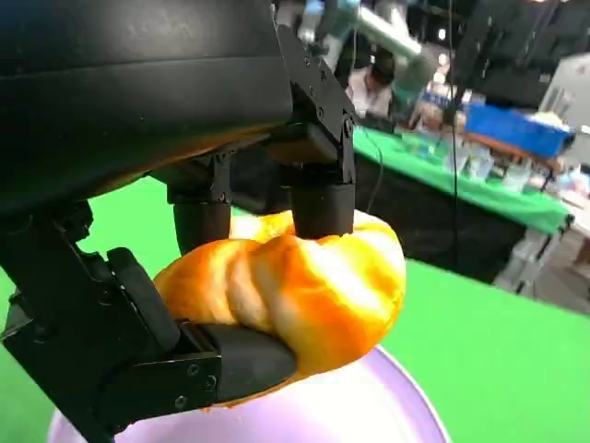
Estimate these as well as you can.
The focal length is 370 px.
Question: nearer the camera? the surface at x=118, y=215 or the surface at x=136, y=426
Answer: Pretty sure it's the surface at x=136, y=426.

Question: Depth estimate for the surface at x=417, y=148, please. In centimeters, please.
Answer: Somewhere near 105.1 centimetres.

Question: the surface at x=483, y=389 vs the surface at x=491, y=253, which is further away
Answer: The surface at x=491, y=253.

